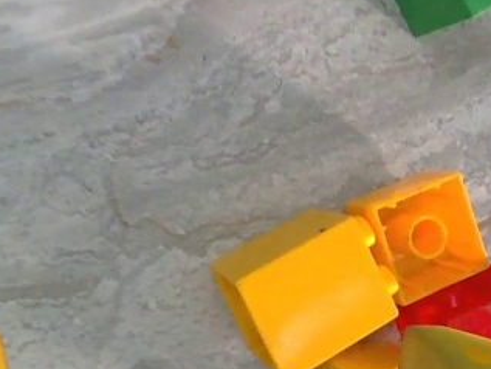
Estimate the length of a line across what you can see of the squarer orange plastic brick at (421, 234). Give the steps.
True span ≈ 3.4 cm
Edges: (400, 182), (443, 287)
Apparent span = √((443 - 400)² + (287 - 182)²) = 113 px
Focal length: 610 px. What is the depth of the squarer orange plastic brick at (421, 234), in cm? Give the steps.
Distance from the camera = focal length · true span / apparent span = 610 · 3.4 / 113 = 18.4 cm
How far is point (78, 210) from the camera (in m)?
0.18
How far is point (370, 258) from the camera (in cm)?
16.9
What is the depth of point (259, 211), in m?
0.20
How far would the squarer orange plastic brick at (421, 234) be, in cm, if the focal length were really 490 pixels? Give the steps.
Distance from the camera = focal length · true span / apparent span = 490 · 3.4 / 113 = 14.7 cm
